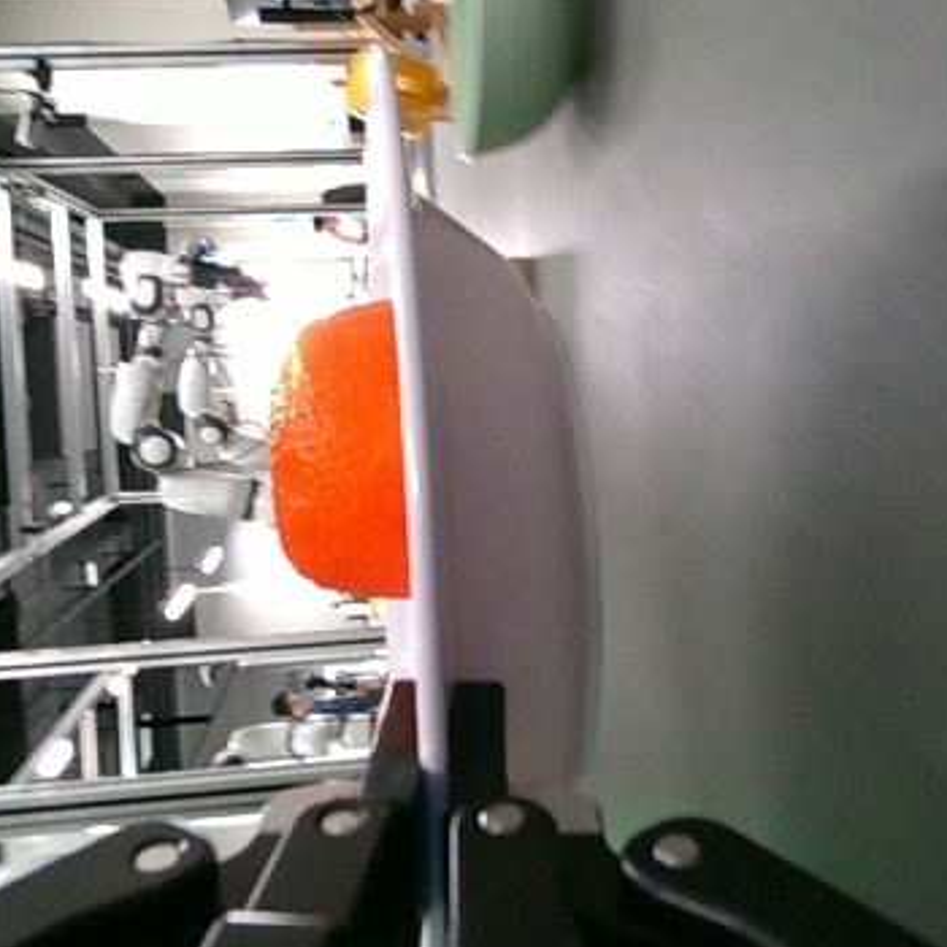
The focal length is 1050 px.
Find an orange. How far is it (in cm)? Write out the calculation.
Location: (334, 404)
Opposite edges: (327, 318), (344, 591)
Size in the image = √((344 - 327)² + (591 - 318)²) = 274 px
True size ≈ 5.5 cm
Depth = focal length × true size / size in the image = 1050 × 5.5 / 274 = 21.1 cm
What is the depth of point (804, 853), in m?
0.28
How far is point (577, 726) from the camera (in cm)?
16.3
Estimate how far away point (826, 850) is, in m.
0.27
